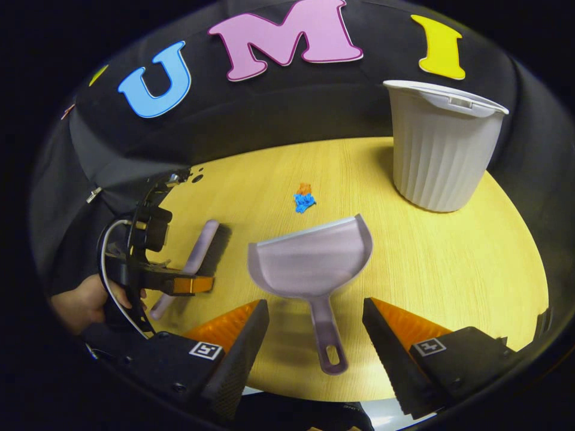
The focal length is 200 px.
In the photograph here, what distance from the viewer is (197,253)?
32.7 centimetres

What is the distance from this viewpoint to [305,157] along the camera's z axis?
57.9 centimetres

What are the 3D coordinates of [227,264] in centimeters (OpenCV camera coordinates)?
(-12.2, 11.0, 36.3)

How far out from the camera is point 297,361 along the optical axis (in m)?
0.199

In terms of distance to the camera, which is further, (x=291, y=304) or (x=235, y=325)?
(x=291, y=304)

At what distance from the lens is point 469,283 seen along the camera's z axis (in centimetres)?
18.2

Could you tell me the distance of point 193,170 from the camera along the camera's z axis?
809 mm

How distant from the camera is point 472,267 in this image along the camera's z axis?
0.196 metres

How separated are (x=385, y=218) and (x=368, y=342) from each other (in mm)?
253

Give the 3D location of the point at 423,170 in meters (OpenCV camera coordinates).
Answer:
(0.230, -0.092, 0.260)

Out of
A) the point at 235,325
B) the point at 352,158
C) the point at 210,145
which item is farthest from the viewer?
the point at 210,145

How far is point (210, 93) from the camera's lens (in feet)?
1.589

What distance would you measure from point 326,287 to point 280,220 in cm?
19.2

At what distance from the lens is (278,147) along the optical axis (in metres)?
0.690

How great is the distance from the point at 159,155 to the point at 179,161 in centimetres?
12.4

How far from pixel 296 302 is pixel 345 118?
24.31 inches

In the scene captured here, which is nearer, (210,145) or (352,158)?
(352,158)

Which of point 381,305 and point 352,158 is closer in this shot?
point 381,305

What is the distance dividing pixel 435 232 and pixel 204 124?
798 millimetres

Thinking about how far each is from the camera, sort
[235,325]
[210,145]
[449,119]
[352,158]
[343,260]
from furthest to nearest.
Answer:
[210,145] > [352,158] > [343,260] > [449,119] > [235,325]

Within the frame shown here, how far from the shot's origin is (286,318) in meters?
0.255

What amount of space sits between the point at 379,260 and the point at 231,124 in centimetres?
67.1

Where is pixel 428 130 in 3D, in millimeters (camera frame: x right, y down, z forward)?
(206, -150, 205)
